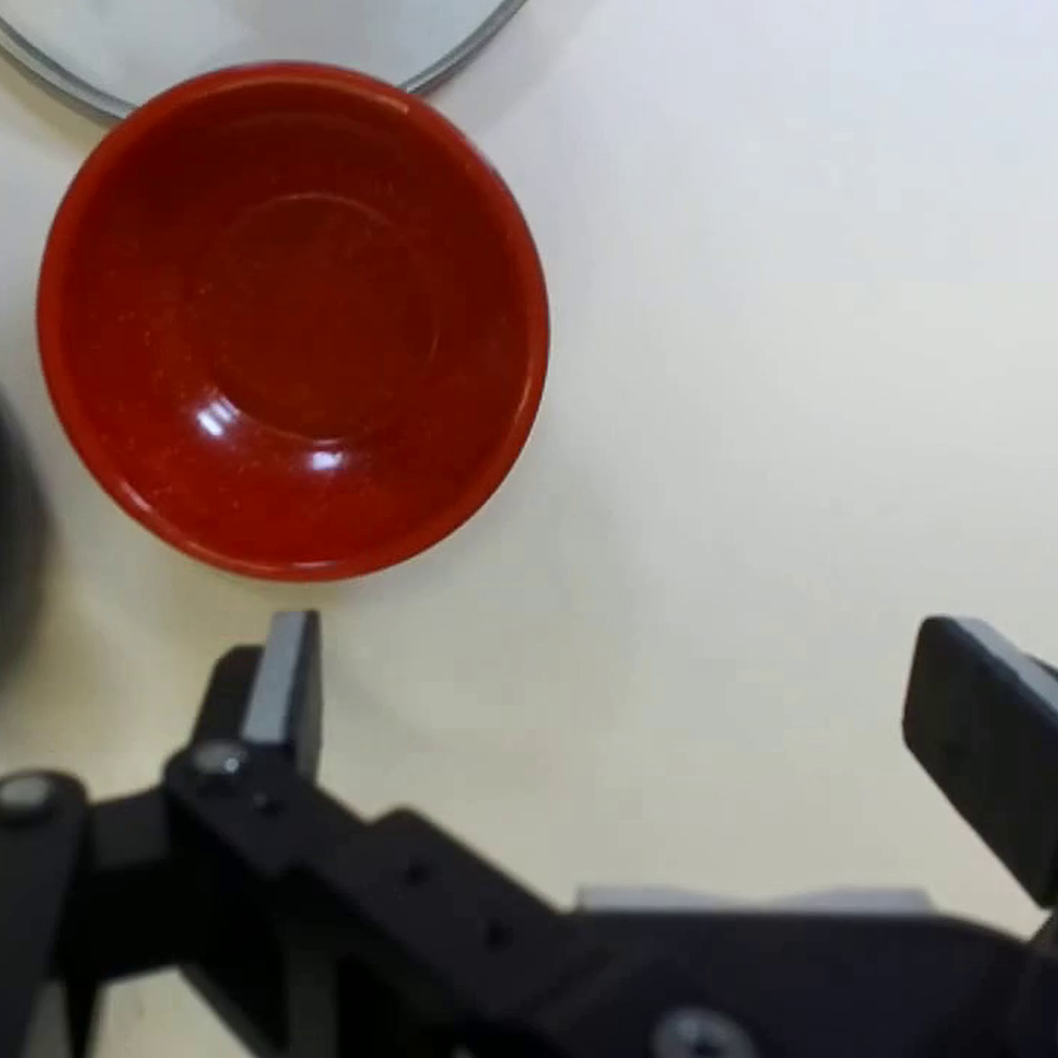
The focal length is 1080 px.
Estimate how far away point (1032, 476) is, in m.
0.383
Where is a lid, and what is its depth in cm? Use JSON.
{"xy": [109, 49], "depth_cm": 36.8}
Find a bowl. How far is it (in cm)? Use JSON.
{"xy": [293, 313], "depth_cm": 38.1}
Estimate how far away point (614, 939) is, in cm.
9.1
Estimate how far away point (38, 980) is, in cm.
8.4
